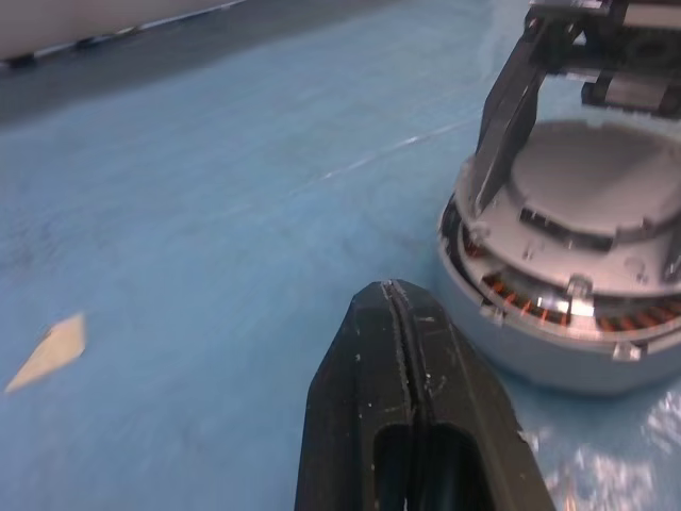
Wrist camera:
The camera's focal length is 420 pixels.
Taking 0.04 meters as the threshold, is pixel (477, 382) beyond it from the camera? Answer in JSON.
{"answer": true}
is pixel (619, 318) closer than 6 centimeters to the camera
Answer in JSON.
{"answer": false}
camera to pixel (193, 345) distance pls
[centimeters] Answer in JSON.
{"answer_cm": 16.3}
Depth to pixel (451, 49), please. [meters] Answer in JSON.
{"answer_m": 0.360}
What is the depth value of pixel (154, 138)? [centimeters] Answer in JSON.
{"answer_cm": 30.6}
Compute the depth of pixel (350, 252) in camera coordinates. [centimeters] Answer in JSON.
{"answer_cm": 18.9}
